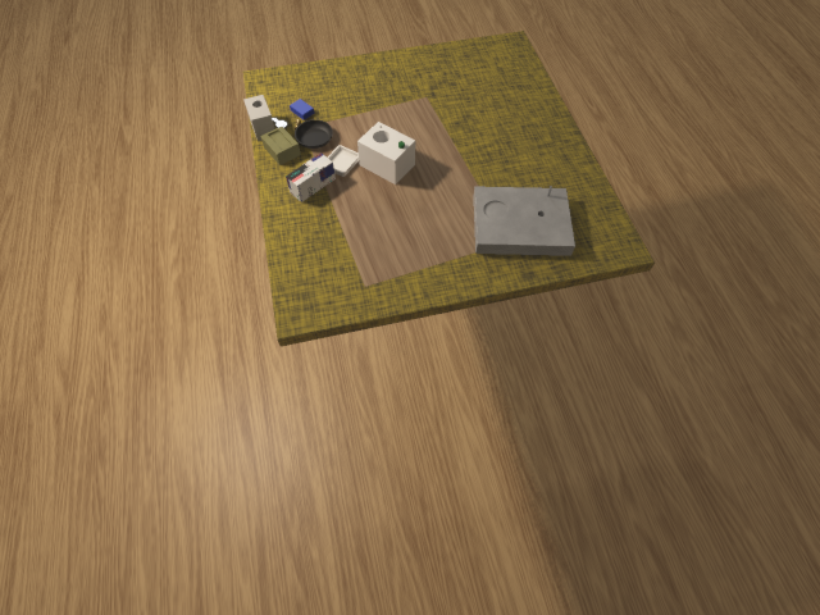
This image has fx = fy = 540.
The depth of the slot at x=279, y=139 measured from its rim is 0.4 centimeters.
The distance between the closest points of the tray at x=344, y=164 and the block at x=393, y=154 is 0.9 centimeters.
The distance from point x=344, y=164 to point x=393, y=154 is 13.2 centimeters.
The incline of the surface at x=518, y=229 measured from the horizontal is 0 deg.
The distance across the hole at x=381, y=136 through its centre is 3.6 centimeters.
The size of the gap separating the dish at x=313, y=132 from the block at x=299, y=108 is 2.4 centimeters.
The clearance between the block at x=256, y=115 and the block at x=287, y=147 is 1.2 centimeters.
